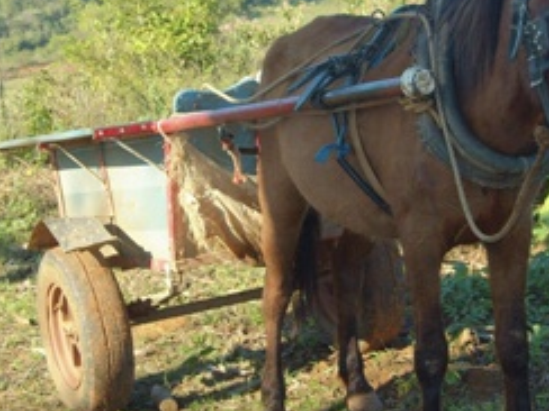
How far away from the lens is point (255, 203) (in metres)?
5.47

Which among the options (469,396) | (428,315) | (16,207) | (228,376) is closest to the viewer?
(428,315)

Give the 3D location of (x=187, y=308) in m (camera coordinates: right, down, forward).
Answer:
(-0.45, 0.54, 5.58)

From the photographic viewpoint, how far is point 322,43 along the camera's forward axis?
5087 mm

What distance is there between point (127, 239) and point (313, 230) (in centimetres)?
113

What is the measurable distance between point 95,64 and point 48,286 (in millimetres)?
10722

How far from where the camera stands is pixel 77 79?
1632 centimetres

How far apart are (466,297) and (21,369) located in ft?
9.08

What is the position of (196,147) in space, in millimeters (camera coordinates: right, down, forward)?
(-401, -304, 5503)

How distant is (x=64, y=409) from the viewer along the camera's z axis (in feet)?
18.9

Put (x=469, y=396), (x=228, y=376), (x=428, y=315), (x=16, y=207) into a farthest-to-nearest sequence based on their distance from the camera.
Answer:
(x=16, y=207) > (x=228, y=376) > (x=469, y=396) > (x=428, y=315)

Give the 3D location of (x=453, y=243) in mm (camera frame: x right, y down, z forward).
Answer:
(664, 141, 3923)

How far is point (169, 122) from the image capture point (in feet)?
16.4

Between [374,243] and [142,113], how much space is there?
9.13 metres

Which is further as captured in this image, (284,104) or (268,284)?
(268,284)

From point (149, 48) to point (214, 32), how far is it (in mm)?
1823

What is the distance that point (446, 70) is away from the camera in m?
3.63

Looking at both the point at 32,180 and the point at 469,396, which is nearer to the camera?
the point at 469,396

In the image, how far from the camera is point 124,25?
643 inches

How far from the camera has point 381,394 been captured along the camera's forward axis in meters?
5.34

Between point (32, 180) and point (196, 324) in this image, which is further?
point (32, 180)

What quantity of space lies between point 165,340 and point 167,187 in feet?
6.06

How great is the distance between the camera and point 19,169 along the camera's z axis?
13.1 meters
